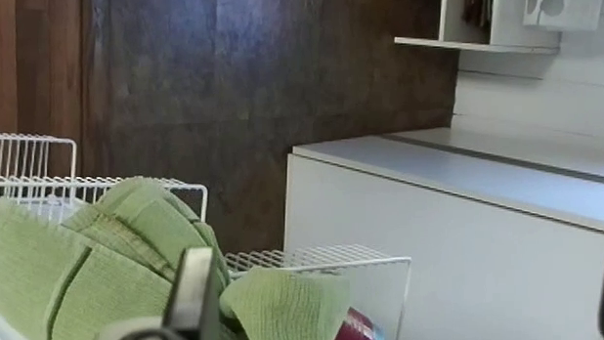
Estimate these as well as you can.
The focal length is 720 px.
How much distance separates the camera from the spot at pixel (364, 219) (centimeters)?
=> 151.6 cm.
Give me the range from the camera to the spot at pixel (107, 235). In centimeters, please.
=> 45.0 cm.
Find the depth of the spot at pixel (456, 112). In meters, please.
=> 2.030 m.
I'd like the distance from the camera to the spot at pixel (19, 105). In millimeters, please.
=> 1211 mm.
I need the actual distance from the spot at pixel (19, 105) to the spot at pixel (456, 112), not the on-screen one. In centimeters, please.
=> 123.0 cm.
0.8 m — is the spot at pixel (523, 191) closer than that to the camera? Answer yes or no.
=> No.
